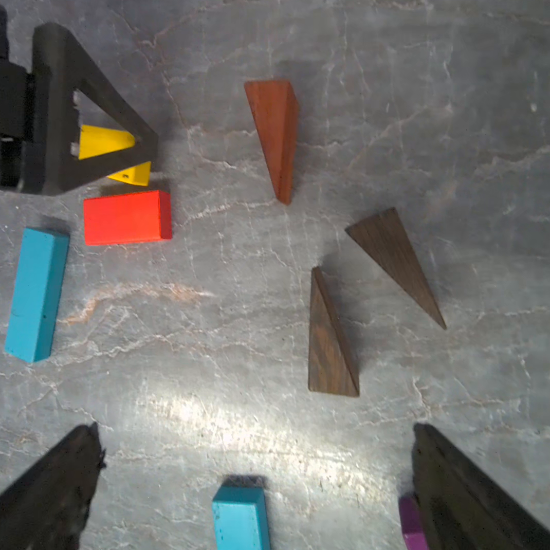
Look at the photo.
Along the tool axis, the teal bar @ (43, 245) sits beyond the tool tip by 16 cm.
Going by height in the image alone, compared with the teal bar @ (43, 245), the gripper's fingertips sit lower.
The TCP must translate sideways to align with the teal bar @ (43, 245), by 15 cm left.
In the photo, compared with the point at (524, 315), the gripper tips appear lower.
